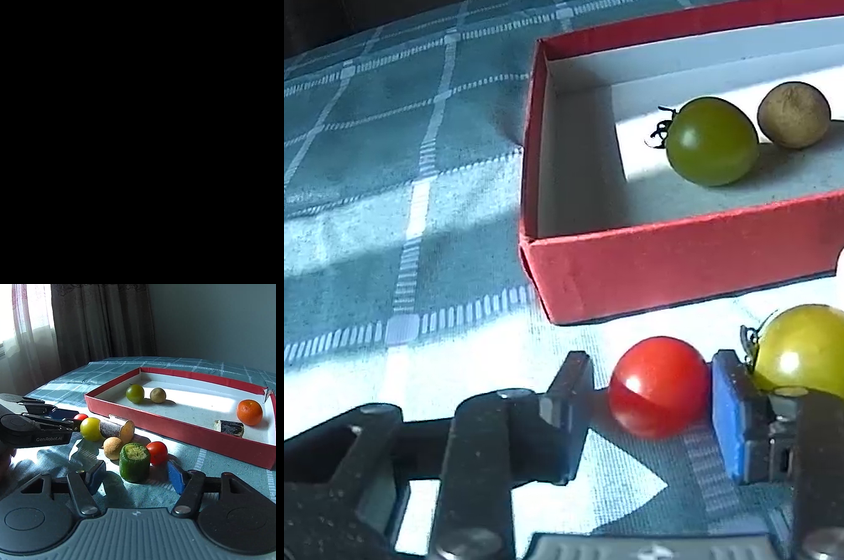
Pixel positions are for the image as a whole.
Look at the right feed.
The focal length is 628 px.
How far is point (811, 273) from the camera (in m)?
0.201
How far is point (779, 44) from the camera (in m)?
0.347
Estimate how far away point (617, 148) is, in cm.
28.6
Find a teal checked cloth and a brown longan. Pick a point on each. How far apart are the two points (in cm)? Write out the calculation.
Teal checked cloth: pixel (336, 202), depth ≈ 28.9 cm
Brown longan: pixel (794, 114), depth ≈ 25.0 cm
Gap across the image ≈ 22.1 cm
Depth gap = 28.9 - 25.0 = 3.9 cm
Distance = sqrt(gap across the image^2 + depth gap^2) = sqrt(22.1^2 + 3.9^2) = 22.4 cm
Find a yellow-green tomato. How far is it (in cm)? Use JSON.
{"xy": [821, 358], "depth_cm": 13.9}
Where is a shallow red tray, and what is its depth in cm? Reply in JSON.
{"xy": [797, 248], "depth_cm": 19.0}
